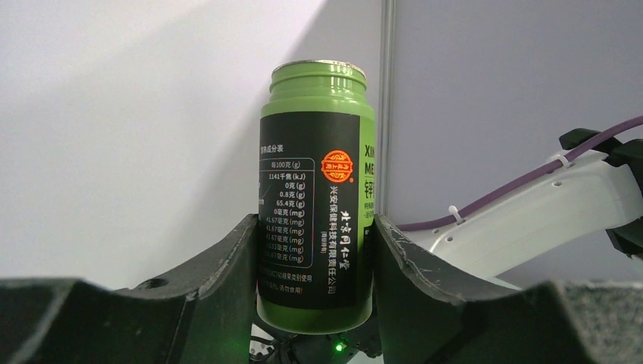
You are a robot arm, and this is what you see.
Input: I need to know: is the spot at <299, 276> over 60mm from the camera? Yes or no?
Output: yes
Input: Need to know the nearer one: the spot at <388, 276> or the spot at <383, 114>.
Output: the spot at <388, 276>
Input: What is the depth value of the spot at <411, 180>?
Output: 1004mm
Input: How far is the spot at <579, 34> from me, looking through this camera?
Output: 626mm
Input: Which is at less depth: the spot at <336, 164> or the spot at <613, 176>?
Output: the spot at <336, 164>
Input: distance the spot at <613, 176> and the spot at <383, 114>
Output: 797mm
